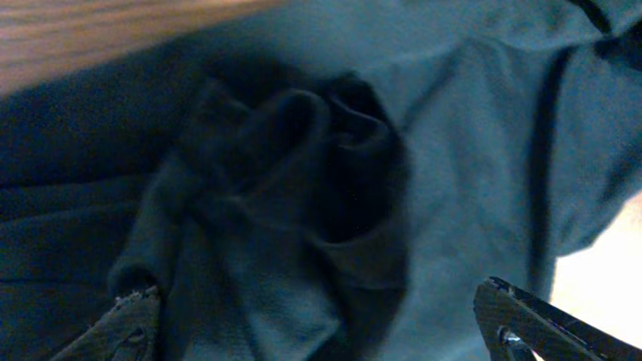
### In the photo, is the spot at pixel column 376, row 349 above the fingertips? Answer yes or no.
No

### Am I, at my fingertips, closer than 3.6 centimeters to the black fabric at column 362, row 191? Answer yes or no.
No

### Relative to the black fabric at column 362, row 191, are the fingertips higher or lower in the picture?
Lower

